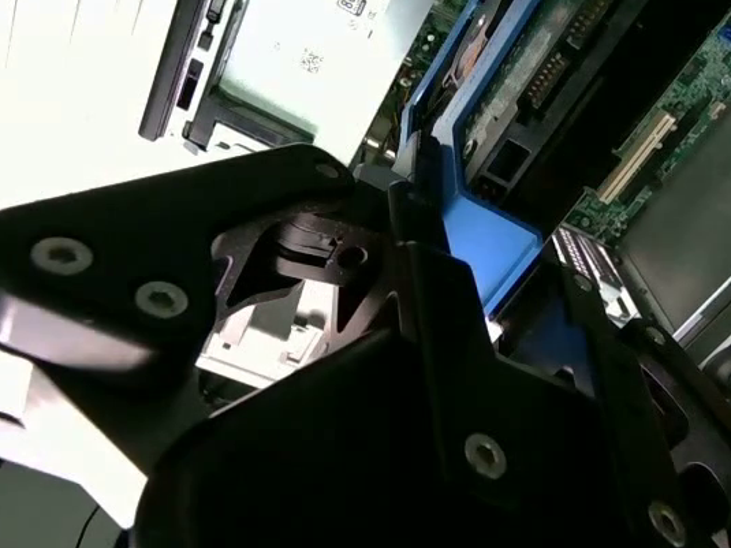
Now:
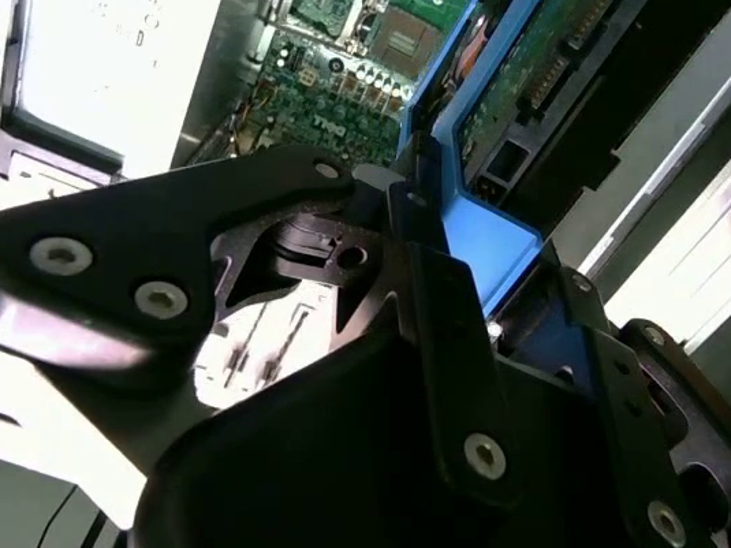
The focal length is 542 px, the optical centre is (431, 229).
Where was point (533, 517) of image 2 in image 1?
on the gripper
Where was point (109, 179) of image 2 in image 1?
hidden
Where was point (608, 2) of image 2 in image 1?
moved
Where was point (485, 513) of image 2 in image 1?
on the gripper
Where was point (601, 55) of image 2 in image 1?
moved
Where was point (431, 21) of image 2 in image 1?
hidden
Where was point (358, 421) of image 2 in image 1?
on the gripper
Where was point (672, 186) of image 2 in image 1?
out of view
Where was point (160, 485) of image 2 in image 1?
on the gripper
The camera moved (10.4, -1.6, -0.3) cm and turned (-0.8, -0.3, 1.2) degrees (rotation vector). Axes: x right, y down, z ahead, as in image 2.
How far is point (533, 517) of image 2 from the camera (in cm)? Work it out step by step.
In image 1: it moves with the camera, so can't triangulate
Estimated depth: about 6.8 cm
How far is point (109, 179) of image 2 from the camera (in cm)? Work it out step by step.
In image 1: hidden, so can't triangulate
Estimated depth: about 28.3 cm
